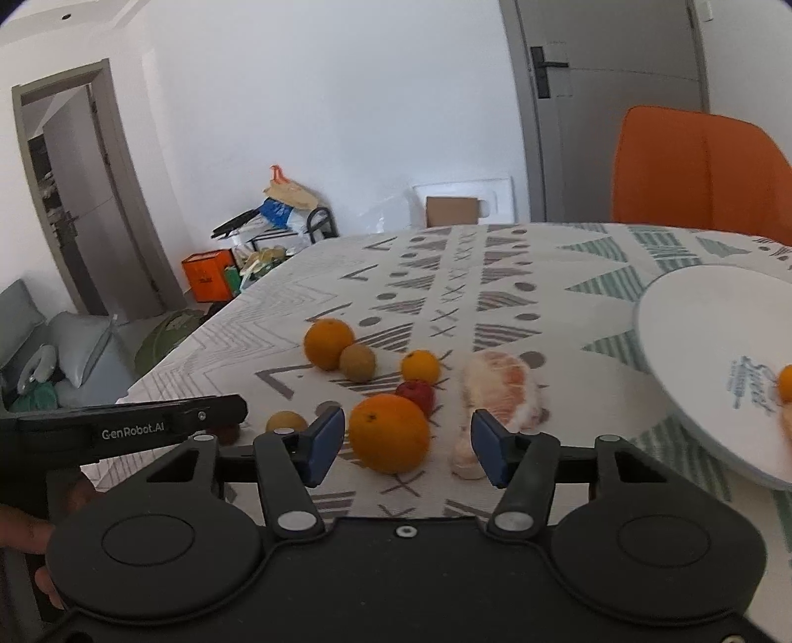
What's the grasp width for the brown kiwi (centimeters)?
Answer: 2.6 cm
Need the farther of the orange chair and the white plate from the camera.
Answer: the orange chair
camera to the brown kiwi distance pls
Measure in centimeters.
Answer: 24.1 cm
